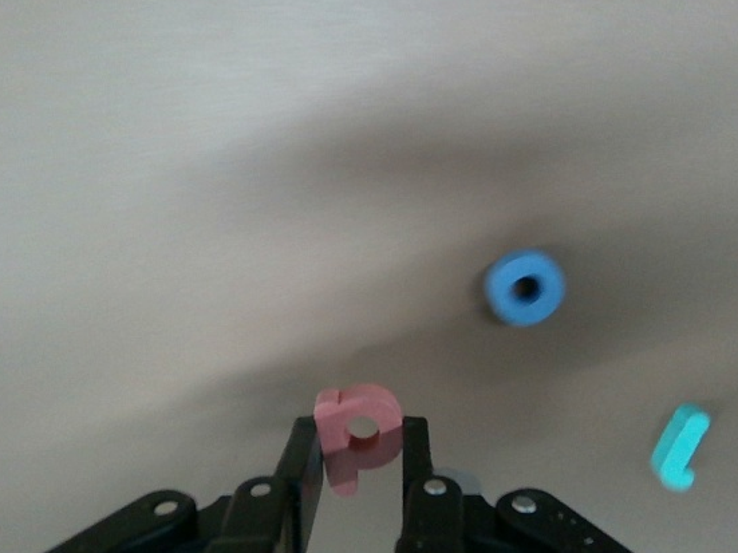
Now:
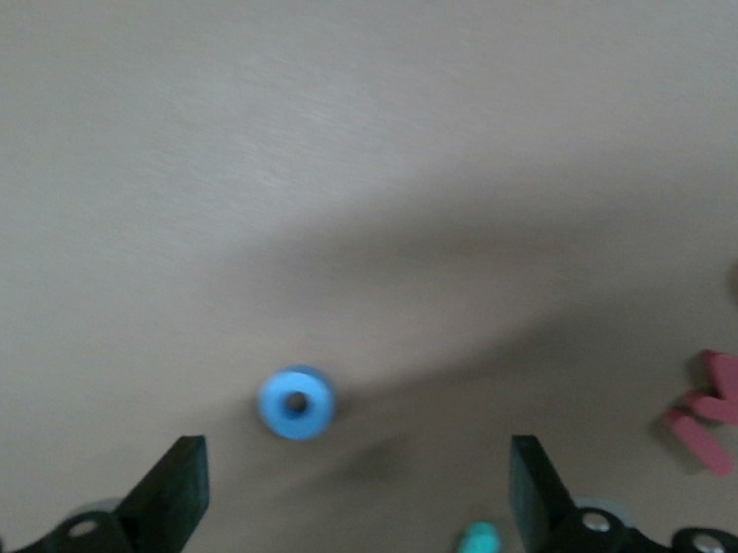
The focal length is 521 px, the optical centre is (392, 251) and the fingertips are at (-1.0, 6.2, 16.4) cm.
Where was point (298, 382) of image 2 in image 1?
[526, 267]
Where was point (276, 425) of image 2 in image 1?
[506, 312]
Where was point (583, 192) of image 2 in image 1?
out of view
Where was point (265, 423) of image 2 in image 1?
[494, 312]
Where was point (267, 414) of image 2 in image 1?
[495, 300]
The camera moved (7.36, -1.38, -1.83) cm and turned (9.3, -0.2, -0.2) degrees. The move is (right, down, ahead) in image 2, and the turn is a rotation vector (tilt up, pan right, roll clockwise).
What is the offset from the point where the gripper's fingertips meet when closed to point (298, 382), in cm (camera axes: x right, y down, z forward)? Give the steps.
In image 1: (526, 267)
Lens distortion: small
Corrected for the turn = (526, 267) rotated by (-9.3, 0.2, 0.2) degrees = (530, 353)
Shift in x = 530 - 298 = 232 px
Pixels from centre = 530 - 392 = 138 px
Depth = (focal length × move right - pixels from centre × move ahead) / shift = (521 × 7.36 - 138 × (-1.83)) / 232 = (3834.56 - (-252.54)) / 232 = 4087.1 / 232 = 17.6 cm
Right of the camera = (x - centre x) × depth / focal length = (298 - 392) × 17.6 / 521 = -3.2 cm
Down from the camera = (y - centre y) × depth / focal length = (382 - 251) × 17.6 / 521 = 4.4 cm
Offset = (right, down, depth) - fingertips = (-3.2, 4.4, 17.6) - (-1.0, 6.2, 16.4) = (-2.2, -1.8, 1.2) cm
If I closed now, would that point be between the fingertips? maybe
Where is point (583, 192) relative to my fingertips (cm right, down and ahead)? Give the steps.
In image 1: out of view, so can't triangulate
Estimated depth ≈ 18.4 cm
Right of the camera = (x - centre x) × depth / focal length = (583 - 392) × 18.4 / 521 = 6.7 cm
Down from the camera = (y - centre y) × depth / focal length = (192 - 251) × 18.4 / 521 = -2.1 cm
Offset = (right, down, depth) - fingertips = (6.7, -2.1, 18.4) - (-1.0, 6.2, 16.4) = (7.7, -8.3, 2.0) cm
If I closed now, would that point be between the fingertips? no
